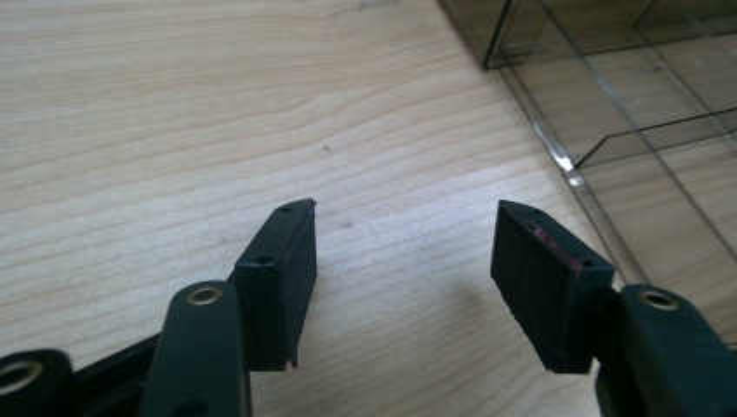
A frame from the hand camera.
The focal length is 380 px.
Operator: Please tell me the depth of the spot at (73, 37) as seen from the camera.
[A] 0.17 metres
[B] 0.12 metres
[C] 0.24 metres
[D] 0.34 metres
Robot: A
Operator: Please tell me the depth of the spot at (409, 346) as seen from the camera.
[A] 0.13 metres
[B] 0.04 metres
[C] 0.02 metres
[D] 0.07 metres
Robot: A
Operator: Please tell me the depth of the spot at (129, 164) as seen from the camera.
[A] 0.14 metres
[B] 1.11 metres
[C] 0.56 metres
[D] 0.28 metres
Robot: A
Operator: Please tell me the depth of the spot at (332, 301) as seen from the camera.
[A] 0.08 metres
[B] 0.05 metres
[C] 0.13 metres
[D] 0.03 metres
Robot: C
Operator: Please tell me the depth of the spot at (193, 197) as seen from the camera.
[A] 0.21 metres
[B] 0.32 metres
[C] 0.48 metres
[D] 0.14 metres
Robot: D
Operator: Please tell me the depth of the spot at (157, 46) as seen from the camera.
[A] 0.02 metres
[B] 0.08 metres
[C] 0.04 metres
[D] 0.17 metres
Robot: D
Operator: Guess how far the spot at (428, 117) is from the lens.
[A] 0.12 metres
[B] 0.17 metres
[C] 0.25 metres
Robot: B
